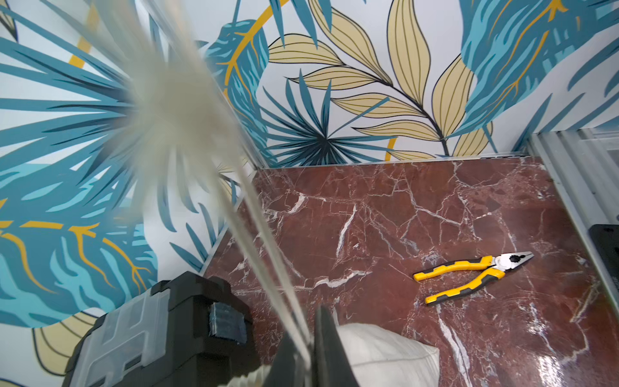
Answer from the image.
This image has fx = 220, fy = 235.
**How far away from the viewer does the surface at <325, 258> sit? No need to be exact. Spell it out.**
Four hundred fifty-eight millimetres.

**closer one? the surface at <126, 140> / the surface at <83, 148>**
The surface at <83, 148>.

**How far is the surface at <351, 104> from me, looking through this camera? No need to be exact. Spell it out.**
Five hundred thirty millimetres.

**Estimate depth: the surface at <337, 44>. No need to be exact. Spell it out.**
Four hundred forty-one millimetres.

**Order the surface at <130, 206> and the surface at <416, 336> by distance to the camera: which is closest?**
The surface at <416, 336>.

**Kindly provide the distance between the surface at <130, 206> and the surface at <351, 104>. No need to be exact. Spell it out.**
Five hundred twenty-three millimetres.

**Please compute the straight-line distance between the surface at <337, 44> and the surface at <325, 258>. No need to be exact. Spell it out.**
Four hundred thirteen millimetres.

